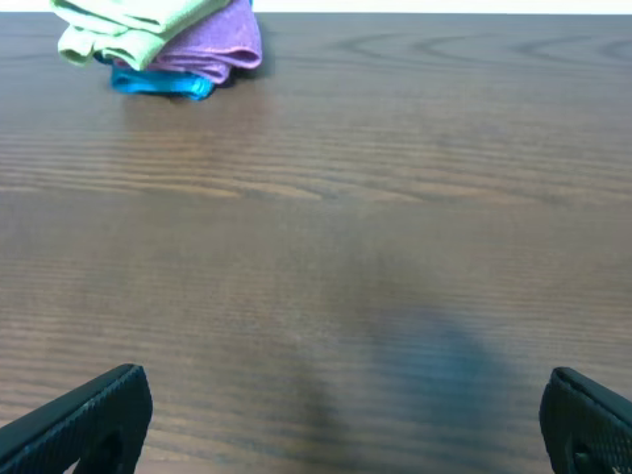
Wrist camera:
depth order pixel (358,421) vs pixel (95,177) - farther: pixel (95,177)
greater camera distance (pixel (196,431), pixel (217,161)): pixel (217,161)
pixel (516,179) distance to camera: 31.8 cm
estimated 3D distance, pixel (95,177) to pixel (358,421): 27.9 cm
